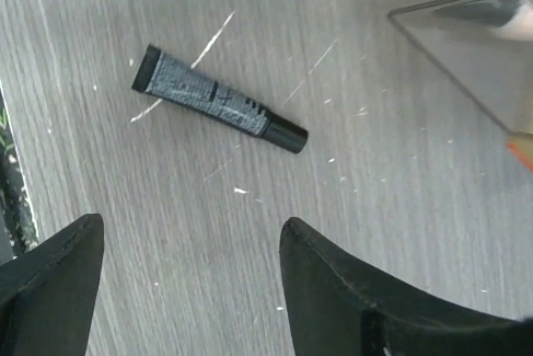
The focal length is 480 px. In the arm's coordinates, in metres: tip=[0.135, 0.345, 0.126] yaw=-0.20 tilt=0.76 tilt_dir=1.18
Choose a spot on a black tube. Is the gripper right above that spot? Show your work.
Black tube: at (170, 81)
Going straight down, the gripper lands at: (153, 173)
Gap right in the image ≈ 0.009 m
Gap up in the image ≈ 0.050 m
Image right, in the arm's axes = (cos(yaw), sin(yaw)) = (cos(-0.20), sin(-0.20)) = (0.980, -0.199)
Image up, in the arm's axes = (-sin(yaw), cos(yaw)) = (0.199, 0.980)
Move = gap right * image right + gap up * image up = 0.009 * (0.980, -0.199) + 0.050 * (0.199, 0.980) = (0.019, 0.047) m
Target = tip + move = (0.135, 0.345) + (0.019, 0.047) = (0.154, 0.392) m
Distance to move = sqrt(0.019^2 + 0.047^2) = 0.051 m
Lined up (within 0.02 m)? 0.051 >= 0.02, so no
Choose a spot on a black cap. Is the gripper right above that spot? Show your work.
Black cap: at (282, 134)
Going straight down, the gripper lands at: (153, 173)
Gap right in the image ≈ 0.072 m
Gap up in the image ≈ 0.022 m
Image right, in the arm's axes = (cos(yaw), sin(yaw)) = (cos(-0.20), sin(-0.20)) = (0.980, -0.199)
Image up, in the arm's axes = (-sin(yaw), cos(yaw)) = (0.199, 0.980)
Move = gap right * image right + gap up * image up = 0.072 * (0.980, -0.199) + 0.022 * (0.199, 0.980) = (0.075, 0.007) m
Target = tip + move = (0.135, 0.345) + (0.075, 0.007) = (0.210, 0.352) m
Distance to move = sqrt(0.075^2 + 0.007^2) = 0.075 m
Lined up (within 0.02 m)? 0.075 >= 0.02, so no
